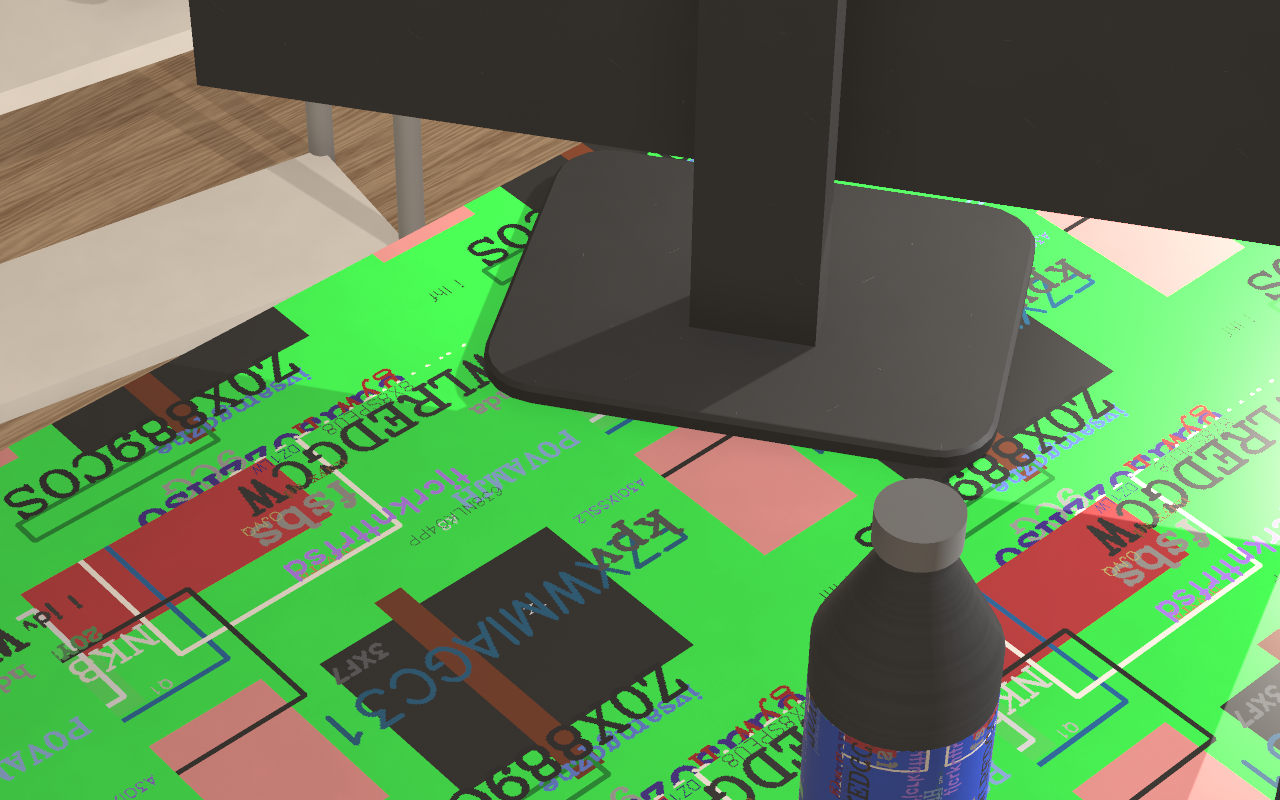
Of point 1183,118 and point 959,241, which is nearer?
point 1183,118

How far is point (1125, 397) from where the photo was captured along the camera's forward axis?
1345 mm

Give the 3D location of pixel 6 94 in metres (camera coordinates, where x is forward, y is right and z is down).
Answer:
(2.172, -0.434, -0.209)

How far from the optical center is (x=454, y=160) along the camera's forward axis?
258.8 centimetres

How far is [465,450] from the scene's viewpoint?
1.315 metres

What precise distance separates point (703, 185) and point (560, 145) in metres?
1.306

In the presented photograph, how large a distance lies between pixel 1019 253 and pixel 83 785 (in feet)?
1.582

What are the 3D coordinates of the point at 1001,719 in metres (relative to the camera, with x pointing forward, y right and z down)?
(1.207, 0.138, 0.122)

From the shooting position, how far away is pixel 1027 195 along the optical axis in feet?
4.288

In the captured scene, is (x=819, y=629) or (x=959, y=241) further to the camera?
(x=959, y=241)

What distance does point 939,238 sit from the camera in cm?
140.7

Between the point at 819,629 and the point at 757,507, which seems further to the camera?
the point at 757,507

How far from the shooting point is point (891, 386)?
1333mm

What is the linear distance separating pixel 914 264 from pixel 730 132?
0.474 feet

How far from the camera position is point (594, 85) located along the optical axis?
1320mm

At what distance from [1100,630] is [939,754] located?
8.59 inches

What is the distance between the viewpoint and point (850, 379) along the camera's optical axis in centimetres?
133.6

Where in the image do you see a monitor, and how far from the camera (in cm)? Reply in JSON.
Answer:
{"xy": [769, 157], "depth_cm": 129.0}
